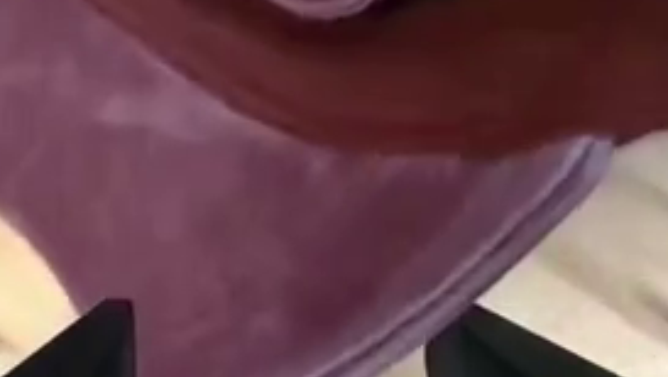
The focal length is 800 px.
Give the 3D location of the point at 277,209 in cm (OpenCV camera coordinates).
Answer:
(-1.2, 0.4, 16.1)

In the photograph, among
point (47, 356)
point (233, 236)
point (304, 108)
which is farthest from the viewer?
point (233, 236)

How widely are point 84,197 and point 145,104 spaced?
0.100ft

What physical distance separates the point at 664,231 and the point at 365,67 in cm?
6.0

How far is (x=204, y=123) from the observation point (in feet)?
0.539

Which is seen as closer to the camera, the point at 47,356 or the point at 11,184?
the point at 47,356

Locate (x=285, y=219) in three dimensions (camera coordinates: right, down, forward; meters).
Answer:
(-0.010, 0.006, 0.160)

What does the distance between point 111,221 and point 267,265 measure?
0.140ft

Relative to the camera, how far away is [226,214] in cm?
16.7

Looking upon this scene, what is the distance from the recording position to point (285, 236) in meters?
0.160

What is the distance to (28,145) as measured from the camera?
0.178 metres

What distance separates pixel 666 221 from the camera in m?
0.146

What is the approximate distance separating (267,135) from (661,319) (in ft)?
0.266

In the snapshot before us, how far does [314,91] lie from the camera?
5.49 inches

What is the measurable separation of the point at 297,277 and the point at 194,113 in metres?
0.040

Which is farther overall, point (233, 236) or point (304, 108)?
point (233, 236)

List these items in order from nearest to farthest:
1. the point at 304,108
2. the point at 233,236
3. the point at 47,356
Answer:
the point at 47,356, the point at 304,108, the point at 233,236

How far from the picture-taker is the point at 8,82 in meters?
0.170

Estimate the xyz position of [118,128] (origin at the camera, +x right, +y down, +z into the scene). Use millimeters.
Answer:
(-48, -13, 171)

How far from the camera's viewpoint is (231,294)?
0.550ft

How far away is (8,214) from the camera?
0.188 m

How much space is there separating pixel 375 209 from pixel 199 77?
1.64 inches

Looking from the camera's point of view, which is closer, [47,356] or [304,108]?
[47,356]
